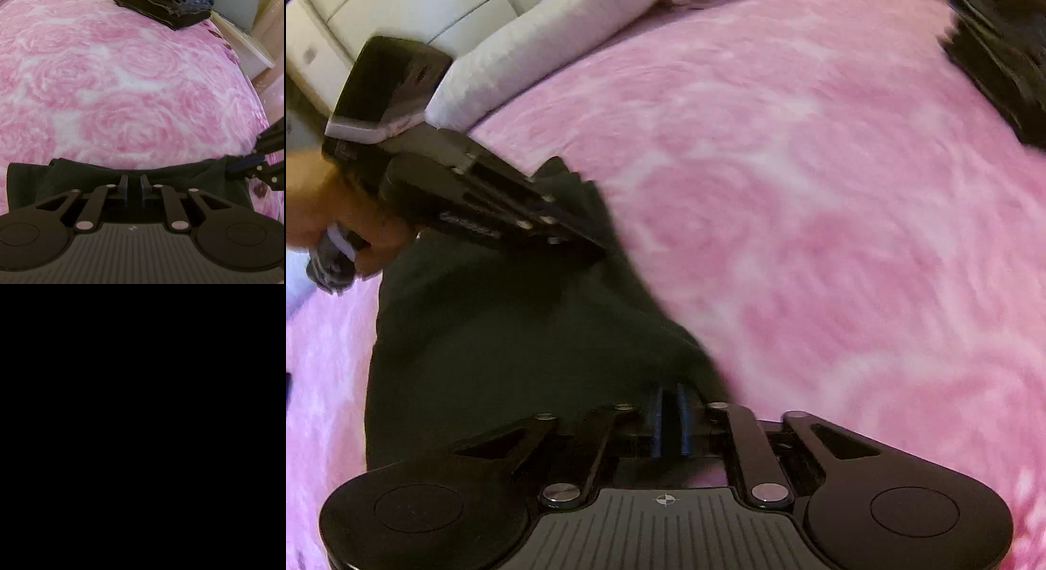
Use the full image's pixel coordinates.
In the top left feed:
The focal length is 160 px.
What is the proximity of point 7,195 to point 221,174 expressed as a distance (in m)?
0.226

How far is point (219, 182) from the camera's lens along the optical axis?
165 millimetres

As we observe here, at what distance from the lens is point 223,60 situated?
1.061 ft

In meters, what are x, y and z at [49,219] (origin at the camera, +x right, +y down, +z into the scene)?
(-0.042, 0.035, 0.059)

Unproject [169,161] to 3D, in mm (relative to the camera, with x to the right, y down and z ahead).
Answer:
(29, 20, 170)

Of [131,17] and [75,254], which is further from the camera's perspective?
[131,17]

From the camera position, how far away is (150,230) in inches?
2.39

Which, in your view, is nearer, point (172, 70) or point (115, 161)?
point (115, 161)

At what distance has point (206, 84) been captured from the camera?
251 mm

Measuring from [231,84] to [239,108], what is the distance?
6.1 centimetres

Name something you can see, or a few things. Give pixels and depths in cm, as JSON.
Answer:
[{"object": "pink rose blanket", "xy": [113, 87], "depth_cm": 19.4}, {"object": "dark garment", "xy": [91, 174], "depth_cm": 13.2}]

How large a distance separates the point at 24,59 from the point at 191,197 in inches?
10.89

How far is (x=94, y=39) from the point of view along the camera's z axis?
232mm

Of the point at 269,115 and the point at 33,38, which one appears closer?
the point at 33,38

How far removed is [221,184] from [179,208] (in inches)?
4.59

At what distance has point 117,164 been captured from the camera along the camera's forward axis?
0.154m

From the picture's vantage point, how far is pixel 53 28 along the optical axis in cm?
22.5

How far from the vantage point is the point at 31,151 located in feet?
0.439
